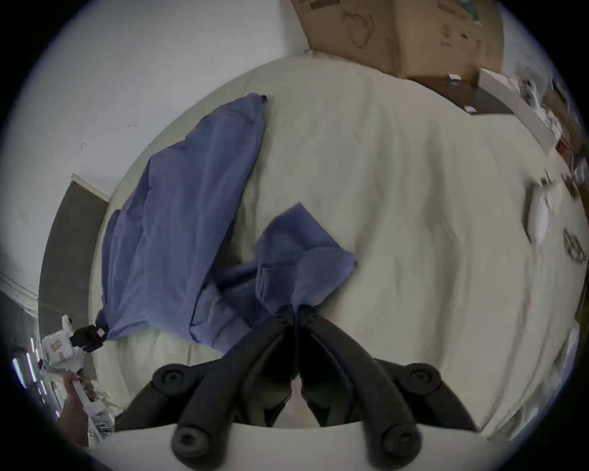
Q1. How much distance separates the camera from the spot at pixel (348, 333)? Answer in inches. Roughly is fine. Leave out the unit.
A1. 4

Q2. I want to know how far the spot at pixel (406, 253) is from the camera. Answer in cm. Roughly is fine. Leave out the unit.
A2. 12

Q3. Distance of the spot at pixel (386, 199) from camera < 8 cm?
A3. No

